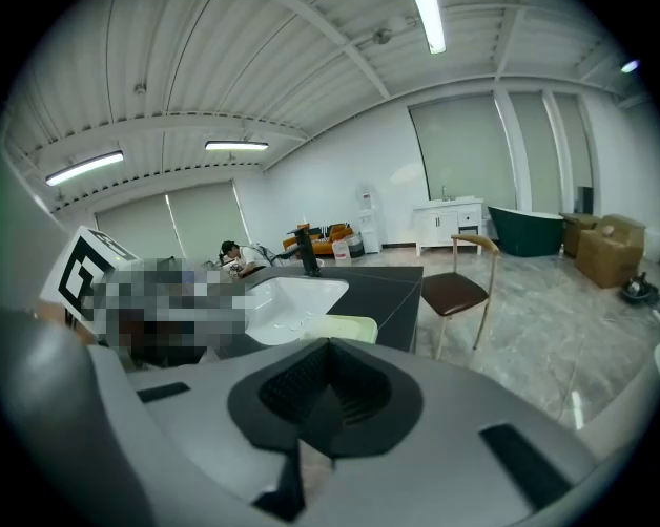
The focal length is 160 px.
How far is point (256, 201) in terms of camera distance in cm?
390.3

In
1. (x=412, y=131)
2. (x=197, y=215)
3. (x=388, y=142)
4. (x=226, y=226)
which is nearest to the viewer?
(x=412, y=131)

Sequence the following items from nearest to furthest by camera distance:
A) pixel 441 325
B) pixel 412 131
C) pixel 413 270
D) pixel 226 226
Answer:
pixel 413 270 → pixel 441 325 → pixel 412 131 → pixel 226 226

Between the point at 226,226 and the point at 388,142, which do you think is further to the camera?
the point at 226,226

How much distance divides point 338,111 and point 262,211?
121.03 inches

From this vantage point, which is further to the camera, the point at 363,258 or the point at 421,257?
the point at 363,258

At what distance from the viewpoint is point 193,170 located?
100.32 inches

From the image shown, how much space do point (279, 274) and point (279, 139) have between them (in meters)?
3.490

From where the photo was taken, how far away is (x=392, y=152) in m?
2.217

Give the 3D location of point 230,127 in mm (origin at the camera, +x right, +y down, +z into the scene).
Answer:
(-1450, -1981, 1625)

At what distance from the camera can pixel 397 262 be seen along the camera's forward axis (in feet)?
7.258

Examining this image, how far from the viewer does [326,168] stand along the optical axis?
9.774 feet

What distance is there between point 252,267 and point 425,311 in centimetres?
209.5

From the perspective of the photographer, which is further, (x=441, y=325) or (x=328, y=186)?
(x=328, y=186)

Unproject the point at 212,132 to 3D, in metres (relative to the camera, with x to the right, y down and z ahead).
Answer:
(-1.883, -2.093, 1.718)

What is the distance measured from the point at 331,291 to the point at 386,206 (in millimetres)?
2614

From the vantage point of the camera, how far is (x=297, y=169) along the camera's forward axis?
3363 millimetres

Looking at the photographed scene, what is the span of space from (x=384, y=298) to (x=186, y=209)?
13.919ft

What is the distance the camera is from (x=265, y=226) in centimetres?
417.2

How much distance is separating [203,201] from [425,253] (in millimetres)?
4659

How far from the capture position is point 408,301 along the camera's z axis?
0.971ft

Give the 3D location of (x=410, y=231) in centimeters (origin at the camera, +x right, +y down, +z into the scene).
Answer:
(140.7, -55.5, 256.5)

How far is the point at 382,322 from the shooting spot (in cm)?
26.4
